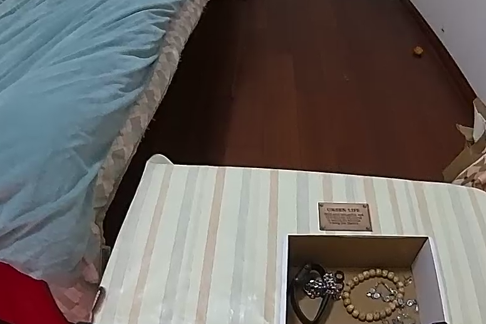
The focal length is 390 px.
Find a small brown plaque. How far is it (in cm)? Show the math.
Location: (335, 215)
Edges: (319, 216), (369, 217)
Size in pixels = √((369 − 319)² + (217 − 216)²) = 50 px
Physical size ≈ 7.4 cm
Depth = focal length × physical size / size in pixels = 390 × 7.4 / 50 = 57.7 cm
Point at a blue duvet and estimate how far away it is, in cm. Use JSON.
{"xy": [39, 37], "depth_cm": 68.7}
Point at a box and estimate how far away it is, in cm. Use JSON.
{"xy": [349, 252], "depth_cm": 45.8}
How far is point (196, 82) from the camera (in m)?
1.531
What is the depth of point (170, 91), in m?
1.500
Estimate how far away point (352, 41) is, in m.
1.738
